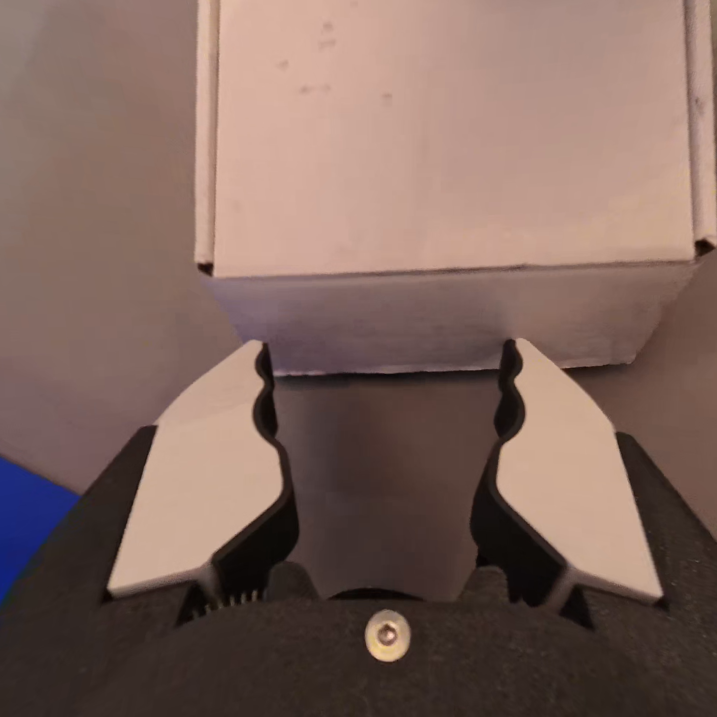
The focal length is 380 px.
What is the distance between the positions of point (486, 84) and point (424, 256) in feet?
0.183

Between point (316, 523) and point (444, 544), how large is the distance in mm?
55

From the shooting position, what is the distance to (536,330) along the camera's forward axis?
0.422 ft

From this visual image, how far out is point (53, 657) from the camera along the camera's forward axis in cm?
5.3

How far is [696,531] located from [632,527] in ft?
0.036

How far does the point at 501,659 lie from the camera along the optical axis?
0.148 feet

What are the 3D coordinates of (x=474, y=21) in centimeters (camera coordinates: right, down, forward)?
(3.6, -10.3, 11.6)

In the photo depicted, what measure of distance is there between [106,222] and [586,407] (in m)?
0.227

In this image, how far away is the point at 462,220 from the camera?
11.1 cm

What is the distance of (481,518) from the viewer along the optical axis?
0.075m

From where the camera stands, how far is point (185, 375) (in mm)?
188

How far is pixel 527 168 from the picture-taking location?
0.109 metres

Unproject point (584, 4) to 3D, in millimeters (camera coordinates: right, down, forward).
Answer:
(67, -104, 110)

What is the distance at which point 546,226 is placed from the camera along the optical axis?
106 millimetres

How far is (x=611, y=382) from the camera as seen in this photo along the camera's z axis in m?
0.148

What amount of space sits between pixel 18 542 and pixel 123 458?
3.59 inches

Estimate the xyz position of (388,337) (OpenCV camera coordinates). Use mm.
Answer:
(12, -8, 140)

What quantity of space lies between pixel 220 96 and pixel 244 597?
5.63 inches
